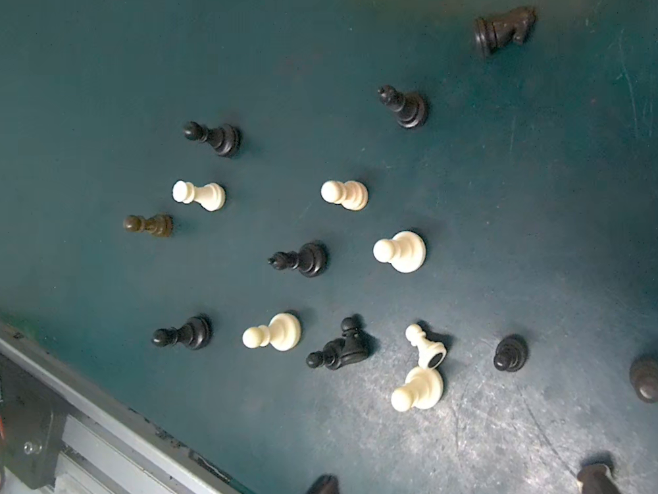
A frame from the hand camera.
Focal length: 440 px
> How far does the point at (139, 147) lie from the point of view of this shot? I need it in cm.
around 39.6 cm
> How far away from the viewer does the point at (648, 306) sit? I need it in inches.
around 6.9 in
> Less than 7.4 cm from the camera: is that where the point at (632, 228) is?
nope
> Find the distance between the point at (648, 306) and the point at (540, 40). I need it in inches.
around 5.4 in
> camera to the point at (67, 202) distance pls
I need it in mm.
around 448 mm
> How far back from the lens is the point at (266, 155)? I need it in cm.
around 31.9 cm
